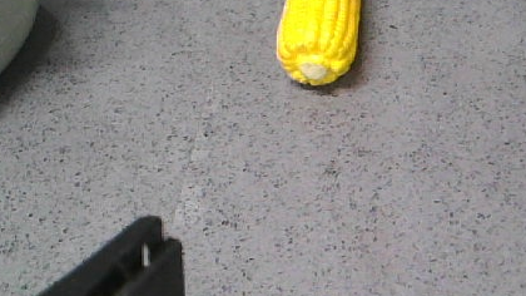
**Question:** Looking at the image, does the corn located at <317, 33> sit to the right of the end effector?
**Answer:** No

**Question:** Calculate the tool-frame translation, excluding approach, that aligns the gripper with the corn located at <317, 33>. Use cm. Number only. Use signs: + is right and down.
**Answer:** -2.4, 3.1

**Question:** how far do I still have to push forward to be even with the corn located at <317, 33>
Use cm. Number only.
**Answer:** 26.7

